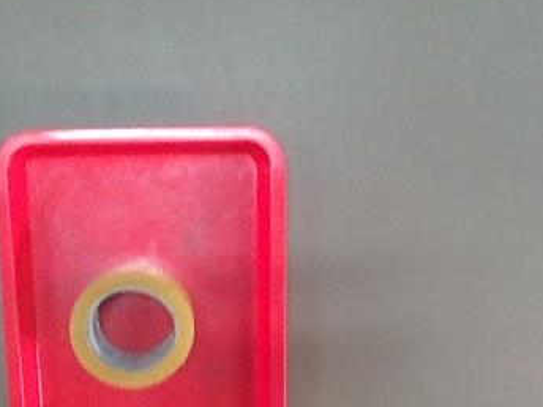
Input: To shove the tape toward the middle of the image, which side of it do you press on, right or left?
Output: left
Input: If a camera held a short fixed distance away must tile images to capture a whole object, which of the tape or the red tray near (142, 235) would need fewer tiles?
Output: the tape
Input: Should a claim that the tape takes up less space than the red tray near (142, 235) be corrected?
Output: no
